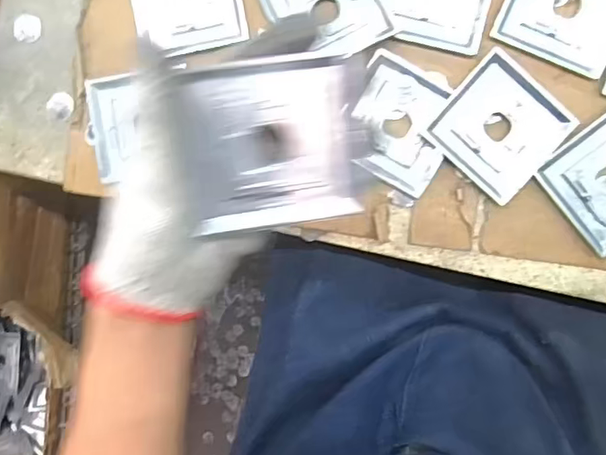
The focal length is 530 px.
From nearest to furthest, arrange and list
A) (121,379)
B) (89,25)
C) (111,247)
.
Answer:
(111,247) → (121,379) → (89,25)

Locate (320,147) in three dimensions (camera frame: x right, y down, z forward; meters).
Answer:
(0.010, -0.044, 0.284)

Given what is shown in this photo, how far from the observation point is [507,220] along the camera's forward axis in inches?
16.79

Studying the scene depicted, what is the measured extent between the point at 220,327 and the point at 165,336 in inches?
36.16

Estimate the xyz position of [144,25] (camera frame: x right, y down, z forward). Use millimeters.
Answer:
(-136, -174, 440)

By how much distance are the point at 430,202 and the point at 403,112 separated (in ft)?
0.253

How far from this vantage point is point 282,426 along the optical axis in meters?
0.460

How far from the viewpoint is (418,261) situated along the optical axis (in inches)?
17.52

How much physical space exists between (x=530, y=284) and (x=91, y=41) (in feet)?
1.398

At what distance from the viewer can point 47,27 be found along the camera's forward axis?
0.456 m

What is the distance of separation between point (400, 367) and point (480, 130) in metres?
0.207

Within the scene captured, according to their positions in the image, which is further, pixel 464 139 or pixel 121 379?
pixel 464 139

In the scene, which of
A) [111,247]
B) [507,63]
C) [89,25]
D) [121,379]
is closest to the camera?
[111,247]

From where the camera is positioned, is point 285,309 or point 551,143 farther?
point 285,309

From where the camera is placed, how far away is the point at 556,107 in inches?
16.13

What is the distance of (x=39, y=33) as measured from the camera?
1.506 ft

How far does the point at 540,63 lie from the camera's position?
0.410m

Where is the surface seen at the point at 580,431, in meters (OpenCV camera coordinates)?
(0.231, 0.167, 0.455)

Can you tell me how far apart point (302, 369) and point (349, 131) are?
10.05 inches

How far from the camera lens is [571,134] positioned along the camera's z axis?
41.2 cm

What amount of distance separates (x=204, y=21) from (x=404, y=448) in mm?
376

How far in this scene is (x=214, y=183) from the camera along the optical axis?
276 mm

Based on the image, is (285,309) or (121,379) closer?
(121,379)
